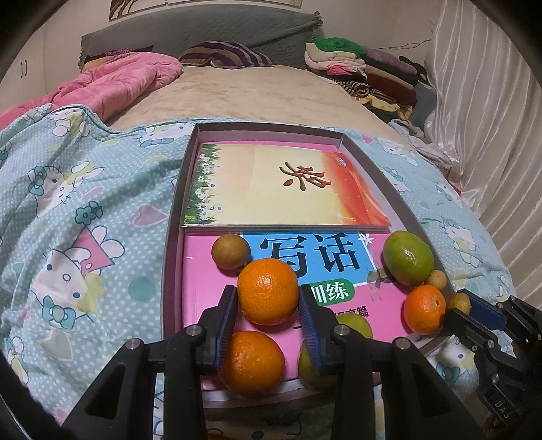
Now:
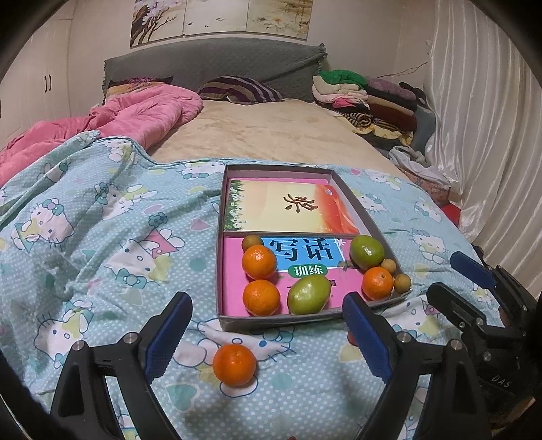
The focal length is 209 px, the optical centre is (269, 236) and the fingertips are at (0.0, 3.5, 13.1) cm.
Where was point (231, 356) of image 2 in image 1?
out of view
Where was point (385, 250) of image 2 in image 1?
[434, 258]
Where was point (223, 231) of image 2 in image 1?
[181, 225]
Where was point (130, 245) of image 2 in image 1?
[53, 258]
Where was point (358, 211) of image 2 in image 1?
[385, 191]
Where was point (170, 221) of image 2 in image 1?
[108, 212]
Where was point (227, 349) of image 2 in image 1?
out of view
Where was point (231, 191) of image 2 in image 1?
[201, 159]
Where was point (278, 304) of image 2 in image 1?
[282, 369]
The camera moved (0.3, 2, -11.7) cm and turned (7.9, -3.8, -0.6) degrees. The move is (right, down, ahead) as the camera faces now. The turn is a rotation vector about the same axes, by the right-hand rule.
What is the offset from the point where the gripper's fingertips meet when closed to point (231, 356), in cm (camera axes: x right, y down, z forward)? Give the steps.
Same point in image 1: out of view, so can't triangulate
Estimated depth ≈ 14.9 cm
Right of the camera ≈ -3.1 cm
Down from the camera ≈ 9.9 cm
From the fingertips = (right, down, depth) - fingertips = (-3.1, 9.9, 14.9) - (0.0, 3.5, 13.1) = (-3.1, 6.4, 1.8) cm
Between the fingers? no
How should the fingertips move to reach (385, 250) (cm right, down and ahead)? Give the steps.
Same point in image 1: (434, 258)
Lens distortion: too large to triangulate
Estimated depth ≈ 26.6 cm
Right of the camera ≈ 16.7 cm
Down from the camera ≈ 2.0 cm
From the fingertips = (right, down, depth) - fingertips = (16.7, 2.0, 26.6) - (0.0, 3.5, 13.1) = (16.7, -1.5, 13.5) cm
Between the fingers? no
